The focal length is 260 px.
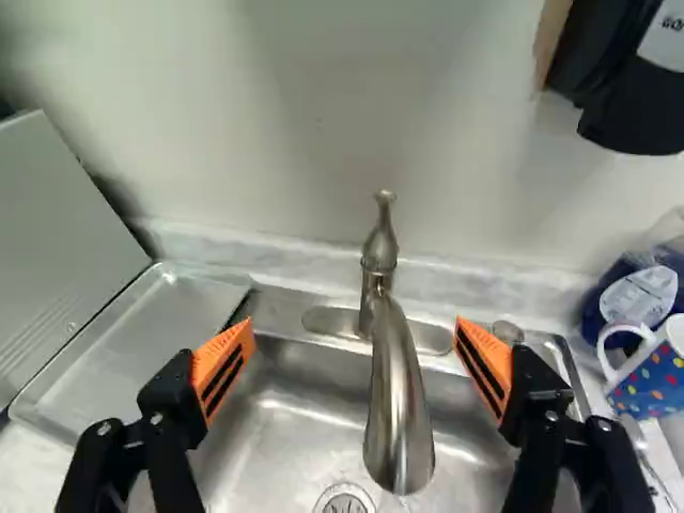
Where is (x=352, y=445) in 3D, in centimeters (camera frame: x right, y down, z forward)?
(0.2, 34.4, 49.3)

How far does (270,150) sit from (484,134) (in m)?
0.285

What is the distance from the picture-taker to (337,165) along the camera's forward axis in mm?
367

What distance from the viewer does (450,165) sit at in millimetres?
332

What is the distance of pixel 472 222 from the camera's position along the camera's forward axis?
1.253ft

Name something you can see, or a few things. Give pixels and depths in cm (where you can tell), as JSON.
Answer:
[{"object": "dotted mug", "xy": [651, 374]}, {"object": "shallow metal tray", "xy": [129, 332], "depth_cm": 45.2}]

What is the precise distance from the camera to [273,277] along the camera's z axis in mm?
531

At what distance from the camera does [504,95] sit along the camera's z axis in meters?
0.270

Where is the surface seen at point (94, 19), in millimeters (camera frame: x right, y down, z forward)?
(-320, -310, 296)

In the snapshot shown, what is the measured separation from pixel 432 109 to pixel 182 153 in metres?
0.384

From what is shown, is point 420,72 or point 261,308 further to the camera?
point 261,308

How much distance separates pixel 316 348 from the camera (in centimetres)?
43.7

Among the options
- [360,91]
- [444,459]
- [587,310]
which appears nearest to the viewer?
[360,91]

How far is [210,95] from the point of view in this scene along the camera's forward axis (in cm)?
33.7

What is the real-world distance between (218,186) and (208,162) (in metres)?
0.041

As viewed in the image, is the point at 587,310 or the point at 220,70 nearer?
the point at 220,70

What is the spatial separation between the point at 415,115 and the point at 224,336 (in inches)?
12.08

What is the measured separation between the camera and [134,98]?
0.360 metres
